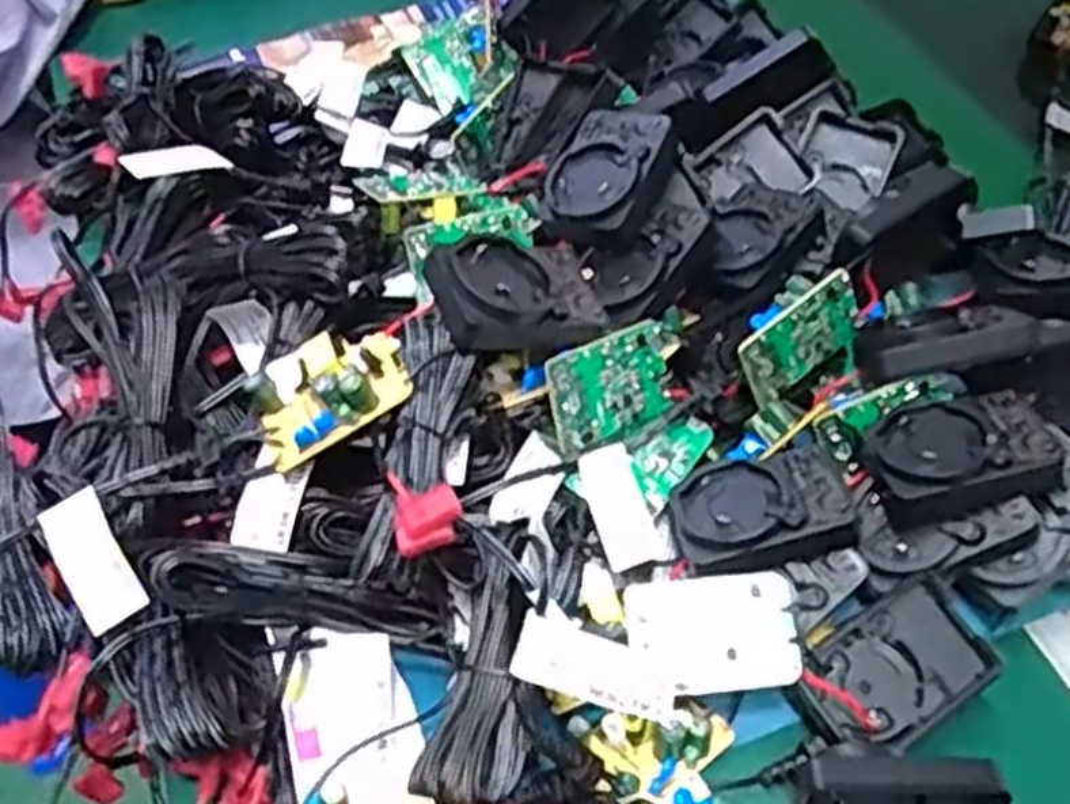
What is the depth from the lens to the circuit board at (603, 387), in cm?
38.2
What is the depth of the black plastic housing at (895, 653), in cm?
34.6
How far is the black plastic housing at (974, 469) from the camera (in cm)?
36.6
